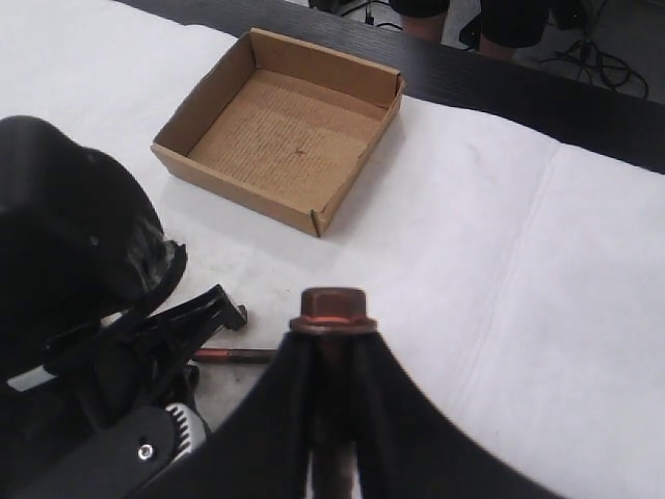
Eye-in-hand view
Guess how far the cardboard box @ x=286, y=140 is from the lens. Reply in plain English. The range from the camera to the cardboard box @ x=286, y=140 is 45.2 centimetres.
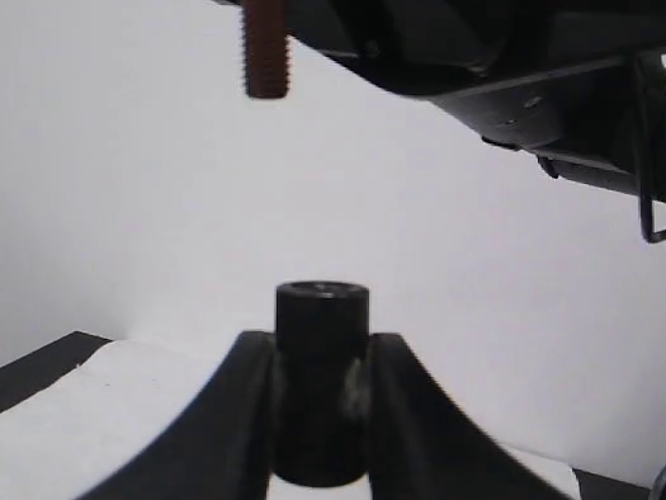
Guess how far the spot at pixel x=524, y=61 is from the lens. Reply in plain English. The range from the camera to the spot at pixel x=524, y=61 is 14.7 centimetres.
